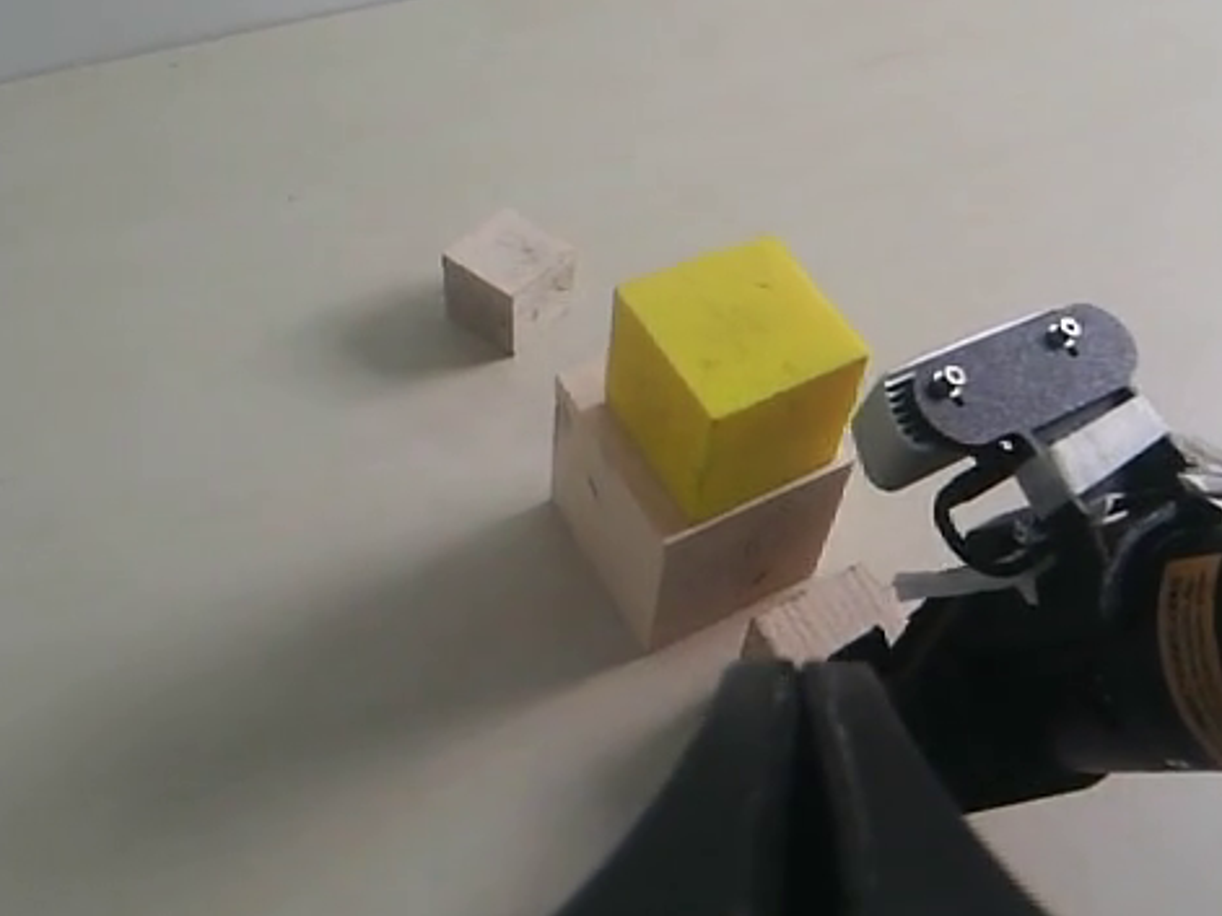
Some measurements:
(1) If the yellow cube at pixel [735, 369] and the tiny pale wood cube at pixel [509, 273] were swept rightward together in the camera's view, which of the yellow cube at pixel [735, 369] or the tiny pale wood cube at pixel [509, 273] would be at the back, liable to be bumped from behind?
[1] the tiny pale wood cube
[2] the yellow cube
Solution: [1] the tiny pale wood cube
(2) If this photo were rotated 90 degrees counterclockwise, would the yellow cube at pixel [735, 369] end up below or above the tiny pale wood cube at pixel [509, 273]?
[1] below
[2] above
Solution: [2] above
